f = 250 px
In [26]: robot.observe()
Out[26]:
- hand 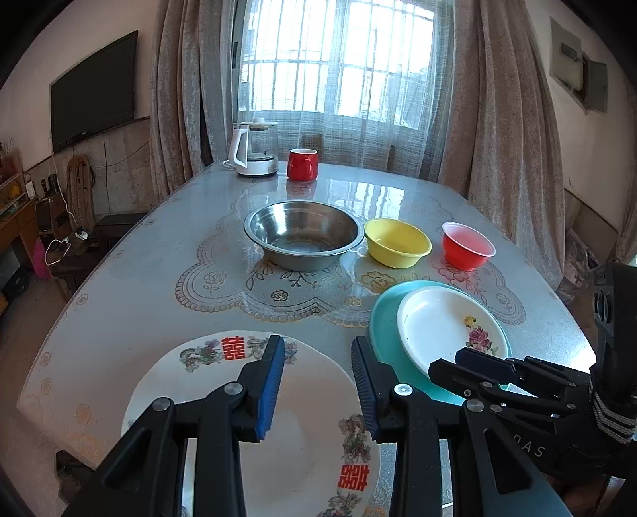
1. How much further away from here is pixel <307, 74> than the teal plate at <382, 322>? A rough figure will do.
0.63 metres.
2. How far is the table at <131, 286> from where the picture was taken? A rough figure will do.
0.29 metres.
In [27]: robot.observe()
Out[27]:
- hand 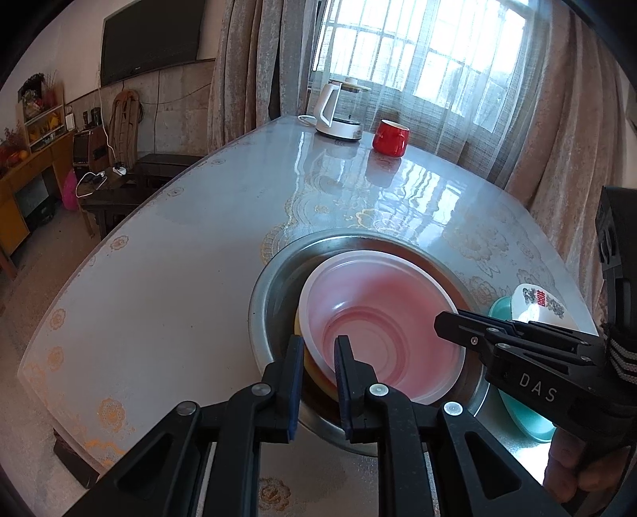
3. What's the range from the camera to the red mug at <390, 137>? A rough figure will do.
0.52 metres.
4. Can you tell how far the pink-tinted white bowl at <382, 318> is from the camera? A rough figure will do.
0.19 metres.
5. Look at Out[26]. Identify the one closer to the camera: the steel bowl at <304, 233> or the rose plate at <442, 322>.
The rose plate.
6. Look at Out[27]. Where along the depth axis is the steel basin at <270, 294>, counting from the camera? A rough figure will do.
0.15 metres.
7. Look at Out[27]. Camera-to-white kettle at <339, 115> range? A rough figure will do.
0.58 metres.
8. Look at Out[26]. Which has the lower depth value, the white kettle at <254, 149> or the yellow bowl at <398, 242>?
The yellow bowl.
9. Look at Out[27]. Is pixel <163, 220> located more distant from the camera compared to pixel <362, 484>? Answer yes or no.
Yes.
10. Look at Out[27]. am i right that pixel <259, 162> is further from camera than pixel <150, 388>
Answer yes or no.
Yes.
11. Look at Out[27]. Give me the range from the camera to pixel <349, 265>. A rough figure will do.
0.17 metres.
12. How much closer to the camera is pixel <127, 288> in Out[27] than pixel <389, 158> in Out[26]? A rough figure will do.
0.91 metres.
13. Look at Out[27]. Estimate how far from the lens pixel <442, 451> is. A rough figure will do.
0.05 metres.
